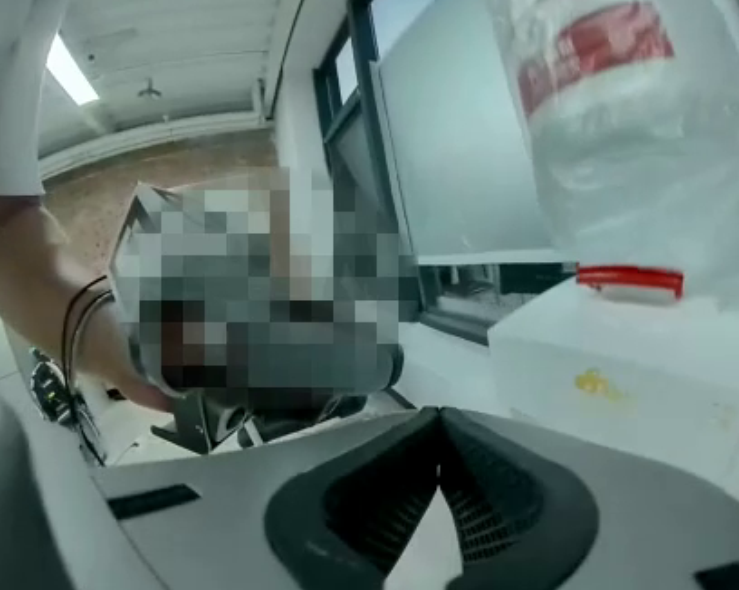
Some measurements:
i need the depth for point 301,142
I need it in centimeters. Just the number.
221.3

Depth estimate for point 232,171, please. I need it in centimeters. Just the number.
293.4

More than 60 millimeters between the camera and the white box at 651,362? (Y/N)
Y.

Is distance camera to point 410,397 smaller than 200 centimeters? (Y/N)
Y.

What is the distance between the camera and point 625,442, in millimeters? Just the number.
161

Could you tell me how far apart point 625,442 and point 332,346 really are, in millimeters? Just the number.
264

